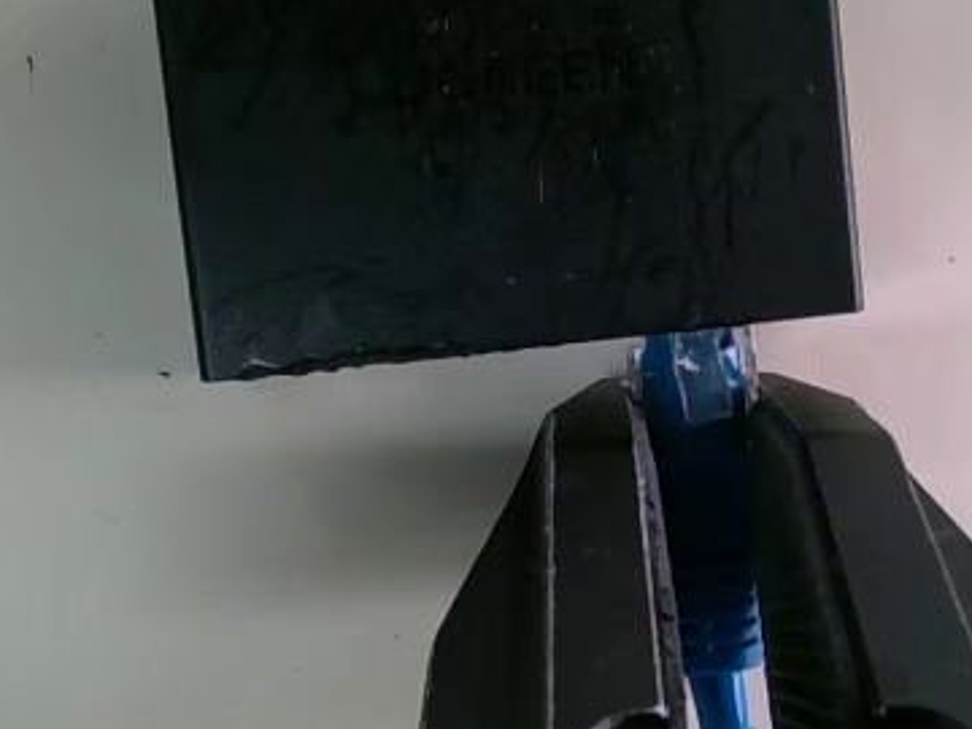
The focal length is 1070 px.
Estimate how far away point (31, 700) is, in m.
0.102
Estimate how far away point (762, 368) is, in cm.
11.0
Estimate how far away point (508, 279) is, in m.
0.079
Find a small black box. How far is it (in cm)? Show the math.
Pixel: (500, 52)
Opposite edges: (169, 100), (835, 34)
Apparent size = √((835 - 169)² + (100 - 34)²) = 669 px
True size ≈ 5.0 cm
Distance = focal length · true size / apparent size = 1070 · 5.0 / 669 = 8.0 cm
